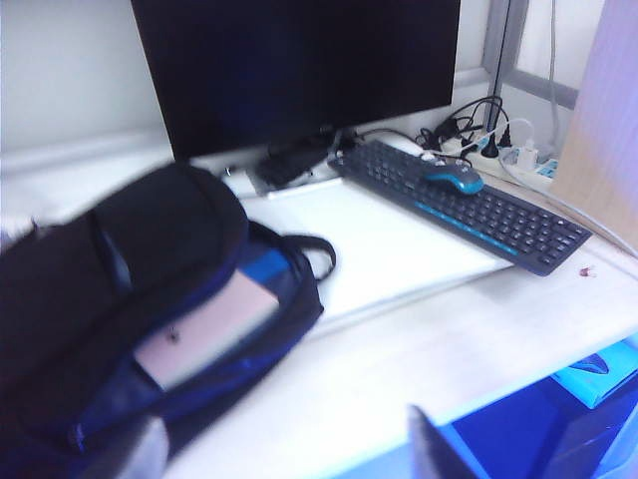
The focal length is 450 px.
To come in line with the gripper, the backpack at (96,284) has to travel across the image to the right.
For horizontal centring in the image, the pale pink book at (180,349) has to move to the right.
